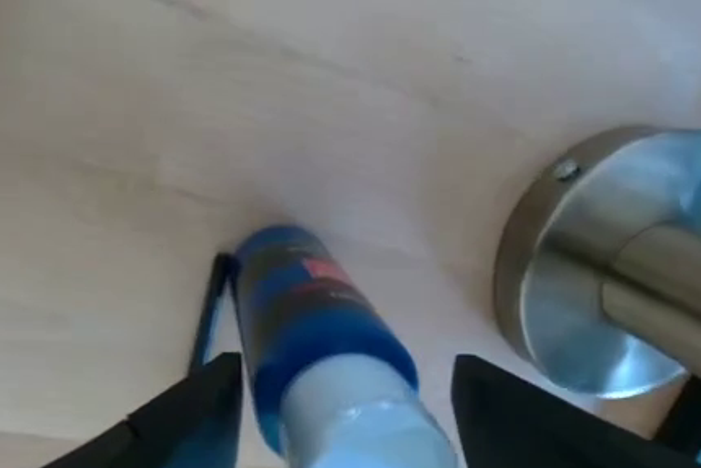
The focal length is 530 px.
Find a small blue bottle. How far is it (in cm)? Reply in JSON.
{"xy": [331, 380], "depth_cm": 9.0}
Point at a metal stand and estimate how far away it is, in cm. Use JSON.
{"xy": [649, 274], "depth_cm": 16.1}
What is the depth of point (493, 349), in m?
0.200
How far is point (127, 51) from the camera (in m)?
0.141
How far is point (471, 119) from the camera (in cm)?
16.5
